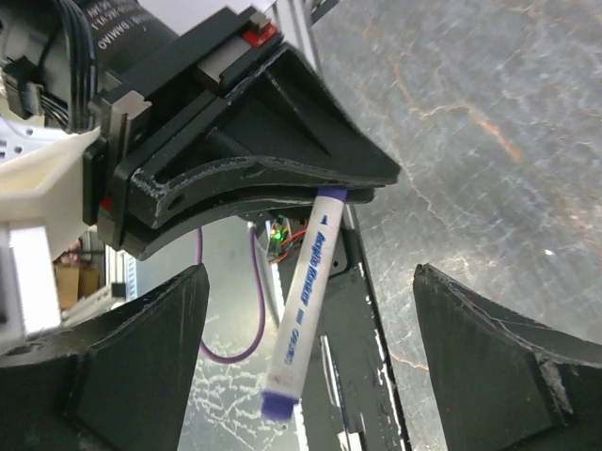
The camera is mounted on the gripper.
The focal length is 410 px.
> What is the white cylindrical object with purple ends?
It is a marker pen.
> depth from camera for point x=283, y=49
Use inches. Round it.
7 inches
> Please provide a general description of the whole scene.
A black robotic gripper holds a white marker with purple ends above a grey, marbled surface. Two dark gripper fingers extend into the foreground from the lower edge of the view. A purple cable, some exposed wiring and other equipment are visible in the background.
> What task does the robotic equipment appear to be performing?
A robotic gripper appears to be grasping and holding an object by one end.
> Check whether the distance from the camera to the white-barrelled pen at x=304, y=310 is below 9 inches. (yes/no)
yes
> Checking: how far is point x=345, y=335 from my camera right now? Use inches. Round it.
16 inches
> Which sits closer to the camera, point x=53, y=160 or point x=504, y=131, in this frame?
point x=53, y=160
